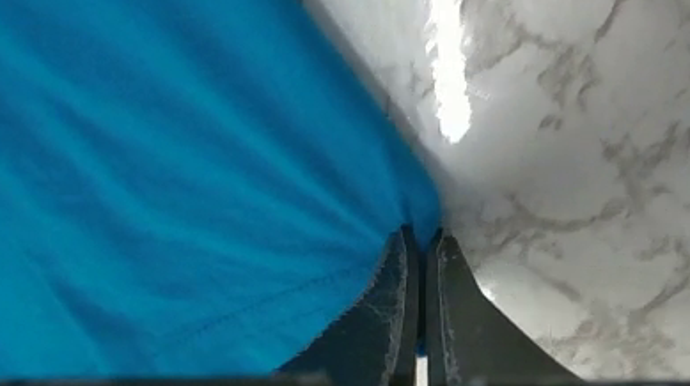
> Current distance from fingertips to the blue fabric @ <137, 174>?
I estimate 73 millimeters.
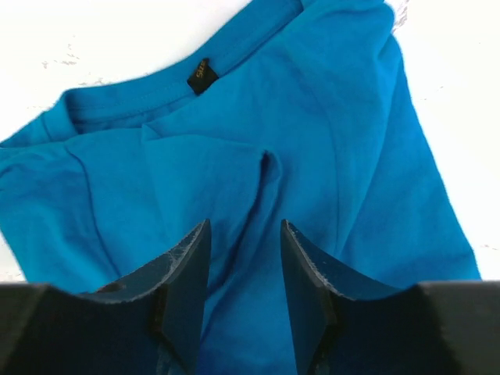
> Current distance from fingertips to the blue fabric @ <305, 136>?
I estimate 60 millimeters.
